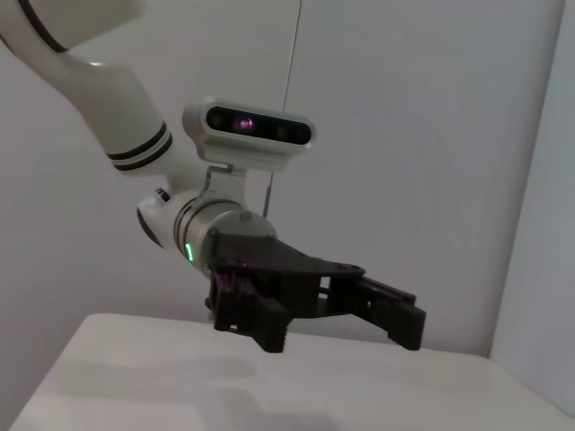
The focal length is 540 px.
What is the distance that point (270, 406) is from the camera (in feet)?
1.777

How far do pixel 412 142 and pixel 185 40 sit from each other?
34.2cm

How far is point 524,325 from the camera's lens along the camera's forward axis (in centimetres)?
76.3

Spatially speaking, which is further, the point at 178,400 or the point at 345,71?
the point at 345,71

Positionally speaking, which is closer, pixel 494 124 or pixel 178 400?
pixel 178 400

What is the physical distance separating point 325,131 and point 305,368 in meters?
0.324

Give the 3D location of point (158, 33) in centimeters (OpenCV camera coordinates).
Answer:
(-17.7, -24.0, 71.8)

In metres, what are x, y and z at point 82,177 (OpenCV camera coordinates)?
(-0.284, -0.054, 0.736)

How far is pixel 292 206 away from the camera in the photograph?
77.5 centimetres

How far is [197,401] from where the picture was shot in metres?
0.539

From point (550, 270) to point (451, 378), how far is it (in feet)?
0.642

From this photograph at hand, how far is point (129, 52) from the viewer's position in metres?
0.718

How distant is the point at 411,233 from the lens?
802 mm

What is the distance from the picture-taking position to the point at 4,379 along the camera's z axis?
0.768 metres

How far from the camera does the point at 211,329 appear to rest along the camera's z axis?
0.728m

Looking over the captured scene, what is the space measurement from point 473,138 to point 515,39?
0.147 meters

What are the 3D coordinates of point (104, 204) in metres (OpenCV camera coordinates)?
(-0.257, -0.018, 0.744)

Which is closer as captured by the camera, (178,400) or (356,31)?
(178,400)

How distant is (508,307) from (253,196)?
40.6 cm

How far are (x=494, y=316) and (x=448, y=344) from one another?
0.269 ft

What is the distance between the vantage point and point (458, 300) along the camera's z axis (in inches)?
32.53
